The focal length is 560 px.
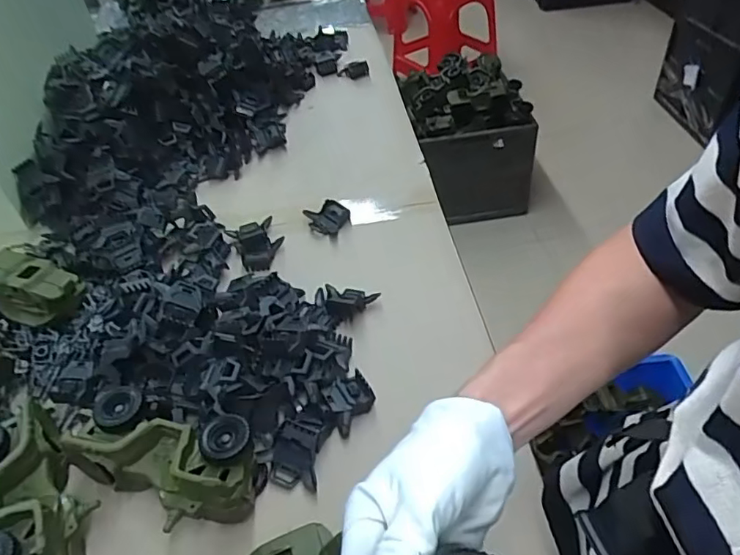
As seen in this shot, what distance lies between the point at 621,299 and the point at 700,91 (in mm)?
1998

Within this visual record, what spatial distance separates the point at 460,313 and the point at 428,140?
90.1 centimetres

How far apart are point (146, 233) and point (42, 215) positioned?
191mm

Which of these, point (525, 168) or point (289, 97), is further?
point (525, 168)

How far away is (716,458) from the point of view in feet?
0.787

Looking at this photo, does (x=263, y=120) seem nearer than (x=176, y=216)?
No

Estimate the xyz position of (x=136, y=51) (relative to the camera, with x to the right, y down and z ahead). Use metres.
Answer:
(-0.372, -0.360, 0.896)

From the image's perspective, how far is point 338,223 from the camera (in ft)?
2.547

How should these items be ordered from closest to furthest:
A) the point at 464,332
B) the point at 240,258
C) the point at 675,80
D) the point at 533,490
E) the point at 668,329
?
the point at 668,329 → the point at 533,490 → the point at 240,258 → the point at 464,332 → the point at 675,80

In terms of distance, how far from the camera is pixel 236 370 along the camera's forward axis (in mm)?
564

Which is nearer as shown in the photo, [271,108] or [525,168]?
[271,108]

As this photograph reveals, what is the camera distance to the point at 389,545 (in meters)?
0.258

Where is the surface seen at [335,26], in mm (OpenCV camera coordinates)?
(-76, -562, 1258)

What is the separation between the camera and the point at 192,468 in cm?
47.9

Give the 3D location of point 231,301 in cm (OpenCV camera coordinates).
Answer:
(-16.4, 2.8, 66.6)

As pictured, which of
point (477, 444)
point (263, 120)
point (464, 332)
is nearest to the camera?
point (477, 444)

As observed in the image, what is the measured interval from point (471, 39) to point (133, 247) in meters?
1.981

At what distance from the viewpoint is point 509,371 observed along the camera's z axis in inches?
13.10

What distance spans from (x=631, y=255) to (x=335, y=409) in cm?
31.3

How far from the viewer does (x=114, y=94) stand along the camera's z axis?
842 mm

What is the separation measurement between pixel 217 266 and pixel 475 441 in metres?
0.509

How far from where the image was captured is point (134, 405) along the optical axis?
0.513 m

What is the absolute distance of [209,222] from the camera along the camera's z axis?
77.7 centimetres
